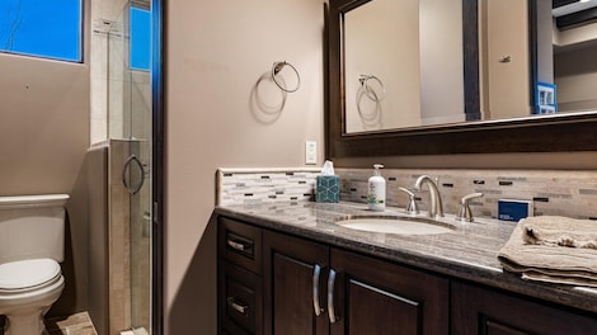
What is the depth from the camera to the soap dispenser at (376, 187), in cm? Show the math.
Edge pixels: (376, 163), (376, 211)
Actual span parallel to the image plane ≈ 20.0 cm
Span in the image = 211 - 163 = 48 px
Focal length ≈ 360 px
Distance from the camera = focal length · actual span / span in the image = 360 · 20.0 / 48 = 150.0 cm
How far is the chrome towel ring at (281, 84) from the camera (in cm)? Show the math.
Edge pixels: (285, 60), (285, 93)
Actual span parallel to the image plane ≈ 15.9 cm
Span in the image = 93 - 60 = 33 px
Distance from the camera = focal length · actual span / span in the image = 360 · 15.9 / 33 = 173.5 cm
